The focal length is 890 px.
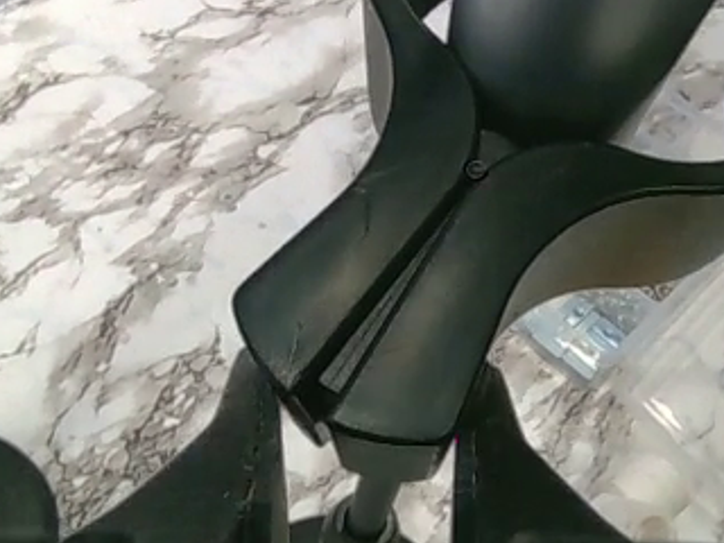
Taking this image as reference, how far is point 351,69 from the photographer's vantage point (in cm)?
60.2

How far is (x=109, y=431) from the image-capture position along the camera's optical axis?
434mm

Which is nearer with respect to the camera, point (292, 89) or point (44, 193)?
point (44, 193)

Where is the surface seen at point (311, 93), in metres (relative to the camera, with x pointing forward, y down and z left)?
(0.585, -0.116, 0.033)

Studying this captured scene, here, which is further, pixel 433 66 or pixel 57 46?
pixel 57 46

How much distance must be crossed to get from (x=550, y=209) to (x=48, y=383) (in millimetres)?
387

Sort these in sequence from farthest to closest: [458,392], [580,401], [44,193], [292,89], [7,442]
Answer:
[292,89]
[44,193]
[580,401]
[7,442]
[458,392]

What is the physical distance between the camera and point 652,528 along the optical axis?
0.41 metres

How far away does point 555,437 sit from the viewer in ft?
1.48

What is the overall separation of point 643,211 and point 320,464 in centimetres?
5.1

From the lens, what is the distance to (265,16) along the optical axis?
0.63m

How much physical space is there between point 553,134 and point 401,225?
27mm

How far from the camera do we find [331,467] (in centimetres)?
9.8

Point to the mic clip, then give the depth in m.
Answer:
[440,240], 0.107 m

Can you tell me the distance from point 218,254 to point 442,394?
1.347 feet

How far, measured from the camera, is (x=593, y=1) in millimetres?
98

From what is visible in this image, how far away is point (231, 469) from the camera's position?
0.312 feet

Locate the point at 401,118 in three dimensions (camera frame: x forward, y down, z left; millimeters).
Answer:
(114, -20, -5)
